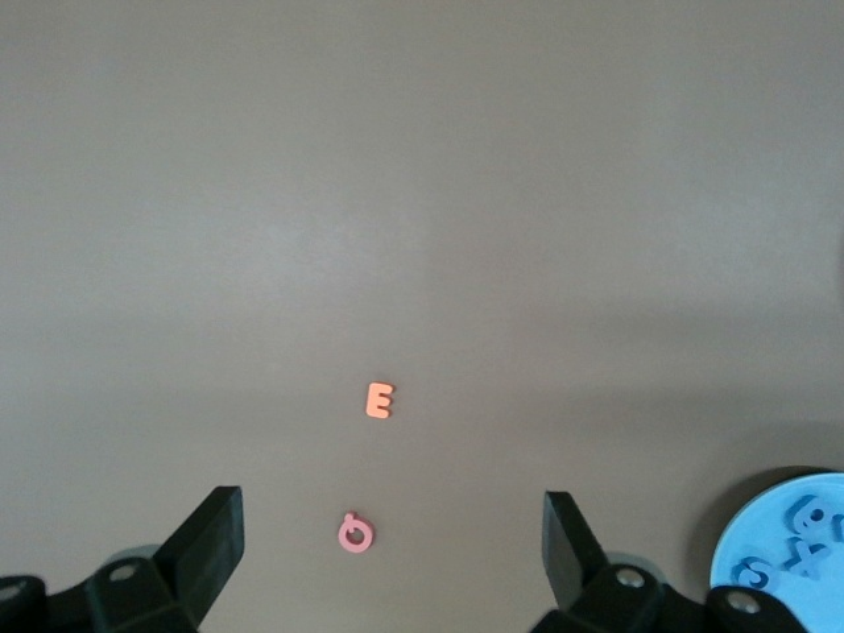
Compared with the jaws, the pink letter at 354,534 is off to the left.
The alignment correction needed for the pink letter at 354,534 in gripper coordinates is 6 centimetres left and 17 centimetres down.
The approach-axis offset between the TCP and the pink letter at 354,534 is 31 centimetres.
